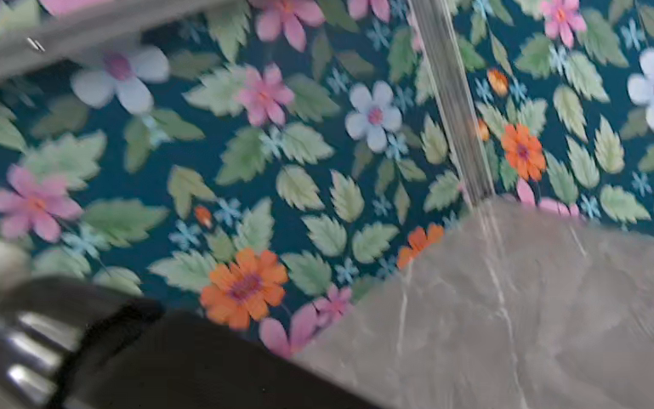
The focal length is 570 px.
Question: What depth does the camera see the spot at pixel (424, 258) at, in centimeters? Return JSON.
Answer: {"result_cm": 82.3}

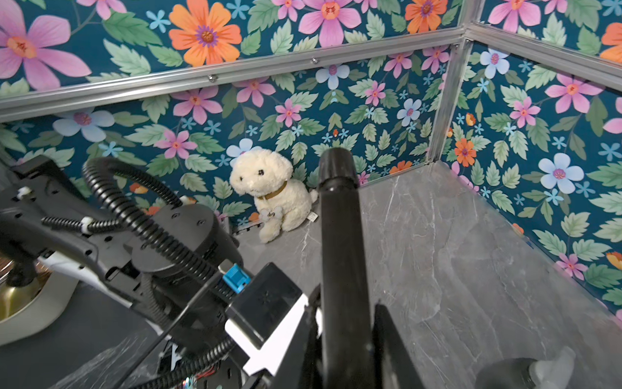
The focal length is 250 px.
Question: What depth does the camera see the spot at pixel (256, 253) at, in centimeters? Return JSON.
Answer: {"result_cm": 66.2}

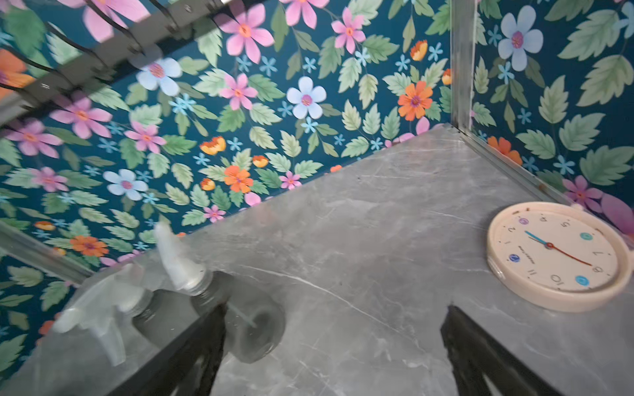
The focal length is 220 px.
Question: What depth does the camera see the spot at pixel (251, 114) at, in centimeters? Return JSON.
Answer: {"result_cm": 49.3}

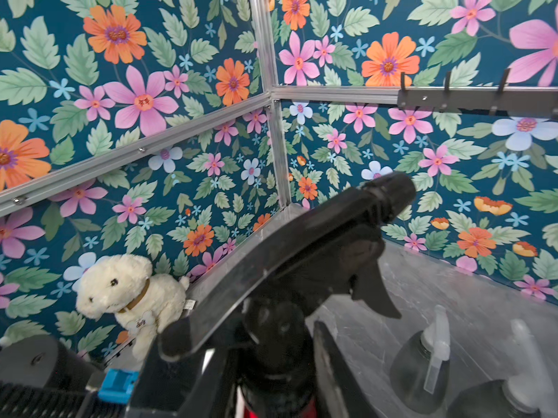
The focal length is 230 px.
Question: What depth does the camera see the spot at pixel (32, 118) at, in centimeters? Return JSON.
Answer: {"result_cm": 37.0}

